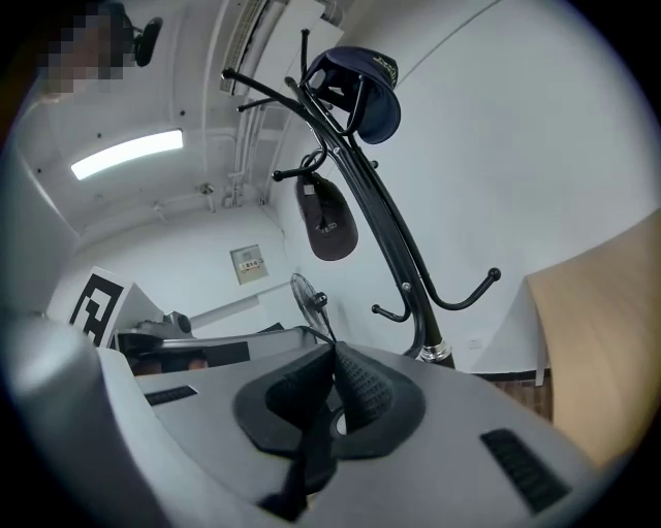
3D dist the spot at pixel (355, 278) to the spot at pixel (459, 290) ... 0.92 meters
the spot at pixel (256, 202) camera depth ... 2.64 meters
the spot at pixel (237, 216) camera range ... 2.40 meters
dist the spot at pixel (427, 243) to the spot at pixel (256, 202) ... 2.88 meters
d(the spot at pixel (333, 294), the spot at pixel (459, 335)) ... 1.41 meters
camera range to the spot at pixel (459, 335) ... 0.87 meters
